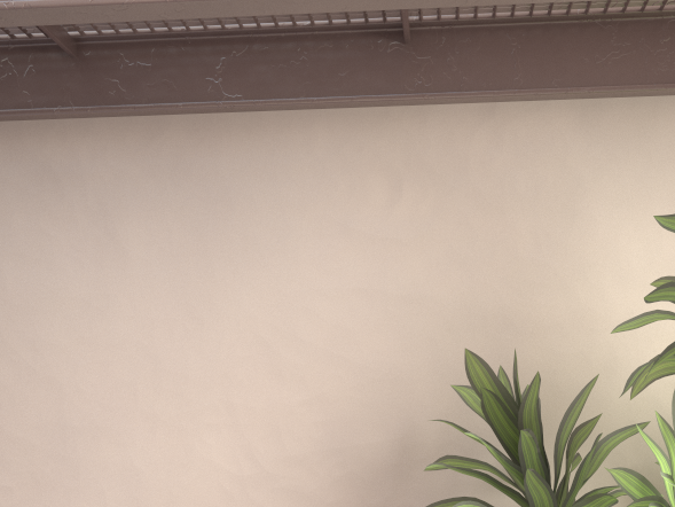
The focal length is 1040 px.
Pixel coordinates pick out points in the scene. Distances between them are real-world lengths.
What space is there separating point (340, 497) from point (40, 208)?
1112 mm

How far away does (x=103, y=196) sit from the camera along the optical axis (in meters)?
2.90

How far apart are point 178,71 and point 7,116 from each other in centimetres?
46

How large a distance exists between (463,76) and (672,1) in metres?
0.53

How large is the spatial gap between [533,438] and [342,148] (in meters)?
0.99

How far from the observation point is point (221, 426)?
2.78 metres

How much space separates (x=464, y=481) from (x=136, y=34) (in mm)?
1428

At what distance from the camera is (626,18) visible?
9.19 ft

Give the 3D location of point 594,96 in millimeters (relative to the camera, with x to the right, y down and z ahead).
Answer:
(653, -384, 2786)

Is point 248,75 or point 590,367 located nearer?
point 590,367

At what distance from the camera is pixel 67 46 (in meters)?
2.87

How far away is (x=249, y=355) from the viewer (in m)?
2.80

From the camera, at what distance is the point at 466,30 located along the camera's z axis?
284 cm

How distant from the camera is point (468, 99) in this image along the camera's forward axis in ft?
9.17

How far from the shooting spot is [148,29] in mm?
2895

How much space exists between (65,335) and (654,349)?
61.6 inches

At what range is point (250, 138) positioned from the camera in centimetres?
288

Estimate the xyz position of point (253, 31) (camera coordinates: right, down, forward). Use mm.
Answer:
(-211, -546, 2877)

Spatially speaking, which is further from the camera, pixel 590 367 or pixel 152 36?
pixel 152 36

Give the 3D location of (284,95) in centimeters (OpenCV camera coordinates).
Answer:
(-13, -39, 287)
